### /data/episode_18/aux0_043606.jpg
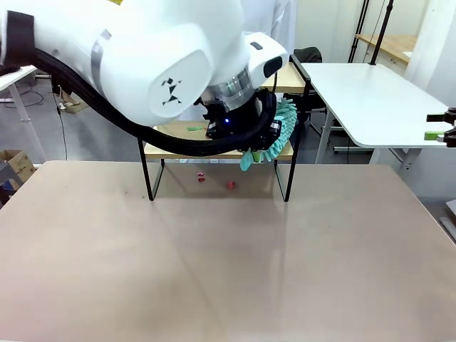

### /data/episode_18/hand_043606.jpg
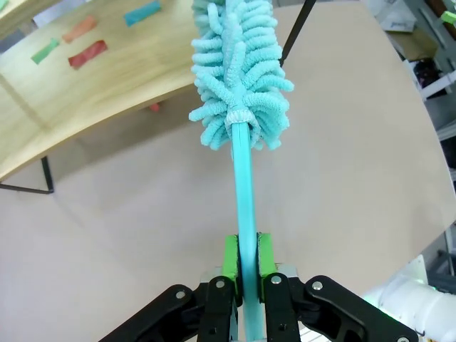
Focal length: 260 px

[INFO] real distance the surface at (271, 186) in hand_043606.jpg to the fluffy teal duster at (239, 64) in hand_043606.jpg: 31.4 cm.
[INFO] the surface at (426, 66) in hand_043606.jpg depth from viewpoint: 152.8 cm.
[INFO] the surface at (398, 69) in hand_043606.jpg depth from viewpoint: 48.7 cm.
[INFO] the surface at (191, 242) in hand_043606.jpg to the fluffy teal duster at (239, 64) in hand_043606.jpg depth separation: 27.5 cm.
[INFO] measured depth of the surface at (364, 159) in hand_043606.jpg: 44.6 cm.
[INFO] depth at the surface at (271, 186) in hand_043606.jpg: 42.3 cm.
